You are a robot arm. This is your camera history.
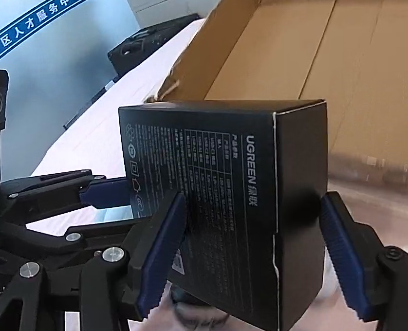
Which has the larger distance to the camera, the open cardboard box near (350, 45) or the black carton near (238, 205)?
the open cardboard box
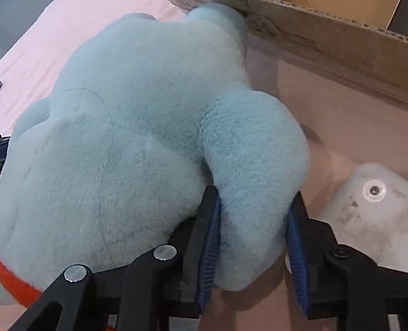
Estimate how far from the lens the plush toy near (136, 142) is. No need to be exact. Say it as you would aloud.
twelve centimetres
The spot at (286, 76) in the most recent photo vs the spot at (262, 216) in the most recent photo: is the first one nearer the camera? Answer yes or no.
no
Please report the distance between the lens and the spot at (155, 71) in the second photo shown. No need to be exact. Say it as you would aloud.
twelve centimetres
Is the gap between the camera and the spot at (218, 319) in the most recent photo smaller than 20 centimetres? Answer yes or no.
yes
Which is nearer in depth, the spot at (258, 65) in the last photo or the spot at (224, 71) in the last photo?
the spot at (224, 71) in the last photo
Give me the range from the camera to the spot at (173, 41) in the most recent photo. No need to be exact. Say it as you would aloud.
thirteen centimetres
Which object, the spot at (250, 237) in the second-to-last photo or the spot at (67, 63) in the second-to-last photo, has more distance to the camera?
the spot at (67, 63) in the second-to-last photo
